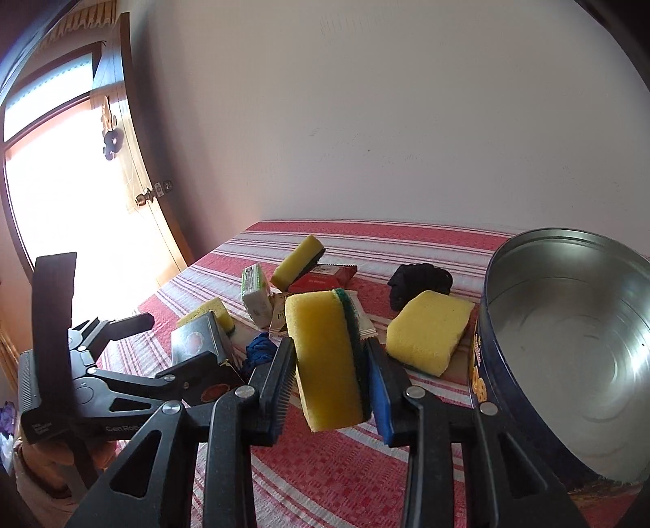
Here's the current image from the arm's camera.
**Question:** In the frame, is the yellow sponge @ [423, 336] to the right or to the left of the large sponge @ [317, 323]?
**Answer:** right

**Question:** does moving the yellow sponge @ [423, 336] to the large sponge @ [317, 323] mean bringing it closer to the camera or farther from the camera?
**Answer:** closer

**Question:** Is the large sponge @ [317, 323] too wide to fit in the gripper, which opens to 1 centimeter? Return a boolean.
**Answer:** true

